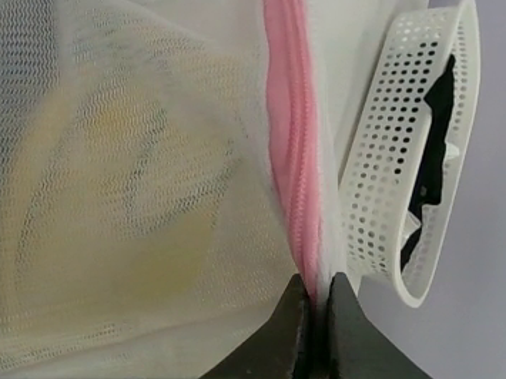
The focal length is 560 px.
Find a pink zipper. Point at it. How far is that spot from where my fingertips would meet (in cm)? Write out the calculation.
Where the fingertips would meet: pixel (316, 286), depth ~ 14.9 cm
Pink zipper: pixel (291, 84), depth ~ 13.5 cm
Forward = object depth - fingertip depth = 13.5 - 14.9 = -1.4 cm
Right of the fingertips ~ -0.6 cm
Down from the fingertips ~ -5.0 cm
Distance = sqrt(forward**2 + right**2 + down**2) = sqrt((-1.4)**2 + (-0.6)**2 + (-5.0)**2) = 5.2 cm
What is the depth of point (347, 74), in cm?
57.3
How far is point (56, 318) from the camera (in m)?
0.200
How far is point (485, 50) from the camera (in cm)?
81.3
